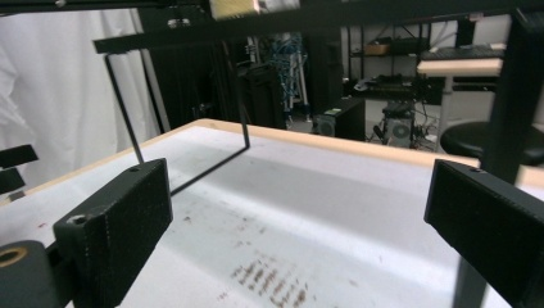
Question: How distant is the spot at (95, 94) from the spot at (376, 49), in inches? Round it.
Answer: 98 inches or so.

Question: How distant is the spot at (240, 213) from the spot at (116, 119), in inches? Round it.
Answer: 61 inches or so.

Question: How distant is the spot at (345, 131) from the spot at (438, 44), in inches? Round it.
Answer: 69 inches or so.

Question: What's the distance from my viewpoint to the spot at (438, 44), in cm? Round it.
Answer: Approximately 268 centimeters.

